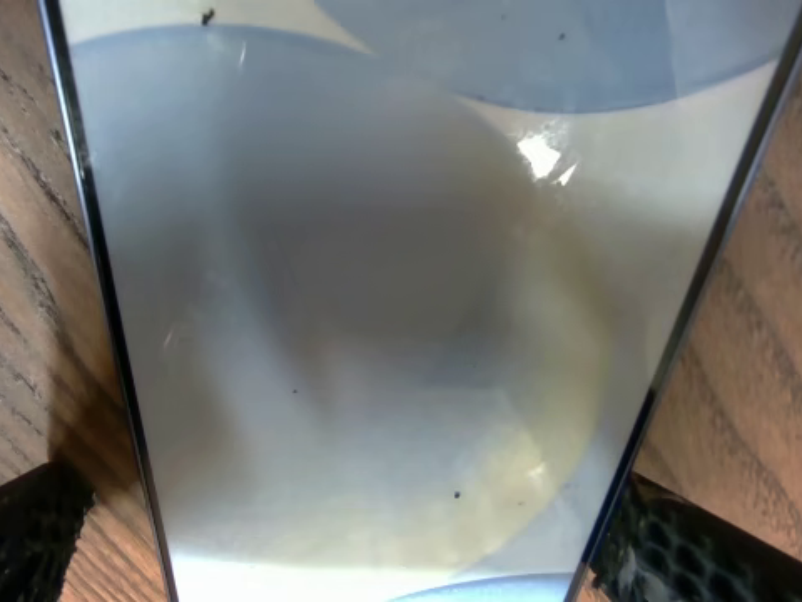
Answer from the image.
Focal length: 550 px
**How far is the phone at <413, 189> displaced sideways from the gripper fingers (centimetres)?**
Taken left-right from the claw, the phone at <413, 189> is located 1.0 centimeters to the right.

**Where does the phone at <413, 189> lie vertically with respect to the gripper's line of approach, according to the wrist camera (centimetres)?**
To line the gripper up with the phone at <413, 189> in its own frame, it must move 5.5 centimeters up.

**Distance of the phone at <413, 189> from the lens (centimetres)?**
The phone at <413, 189> has a depth from the camera of 6.9 centimeters.

